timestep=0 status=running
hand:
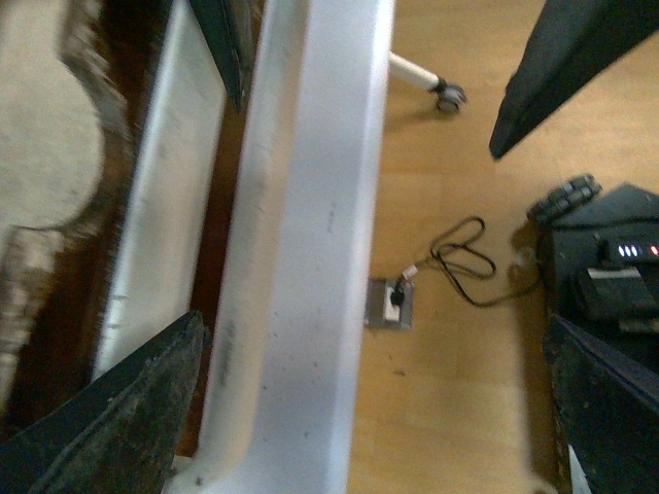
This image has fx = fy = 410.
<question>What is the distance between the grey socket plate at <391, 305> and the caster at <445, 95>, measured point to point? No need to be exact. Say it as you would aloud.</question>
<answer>Fifty-five centimetres</answer>
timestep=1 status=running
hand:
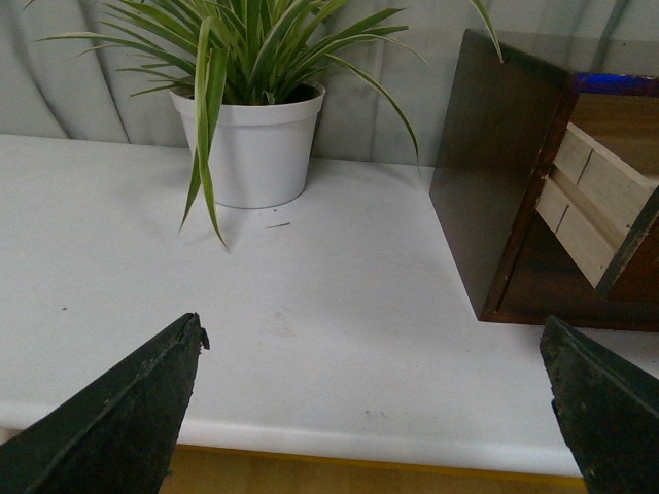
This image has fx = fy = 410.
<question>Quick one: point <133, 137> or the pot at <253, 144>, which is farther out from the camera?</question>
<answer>Point <133, 137></answer>
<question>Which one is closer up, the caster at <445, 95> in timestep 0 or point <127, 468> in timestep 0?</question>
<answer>Point <127, 468> in timestep 0</answer>
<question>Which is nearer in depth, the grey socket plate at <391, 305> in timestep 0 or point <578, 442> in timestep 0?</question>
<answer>Point <578, 442> in timestep 0</answer>
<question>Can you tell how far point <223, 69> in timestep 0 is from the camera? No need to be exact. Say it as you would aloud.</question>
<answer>Eleven centimetres</answer>
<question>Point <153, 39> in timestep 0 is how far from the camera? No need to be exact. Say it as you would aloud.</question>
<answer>Ten centimetres</answer>
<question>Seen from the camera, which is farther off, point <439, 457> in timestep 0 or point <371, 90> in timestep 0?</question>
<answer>Point <439, 457> in timestep 0</answer>
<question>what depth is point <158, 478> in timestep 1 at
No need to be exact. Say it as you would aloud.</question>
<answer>Eight centimetres</answer>
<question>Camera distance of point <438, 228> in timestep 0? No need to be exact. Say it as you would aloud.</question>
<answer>One hundred one centimetres</answer>
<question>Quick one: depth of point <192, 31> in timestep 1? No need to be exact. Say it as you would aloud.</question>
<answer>Forty-three centimetres</answer>
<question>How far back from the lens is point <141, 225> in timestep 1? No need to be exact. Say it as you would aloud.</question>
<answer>Forty-six centimetres</answer>
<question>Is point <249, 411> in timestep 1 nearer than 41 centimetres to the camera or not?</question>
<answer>Yes</answer>
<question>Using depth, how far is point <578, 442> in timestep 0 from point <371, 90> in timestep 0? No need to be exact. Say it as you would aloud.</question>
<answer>Twenty-six centimetres</answer>
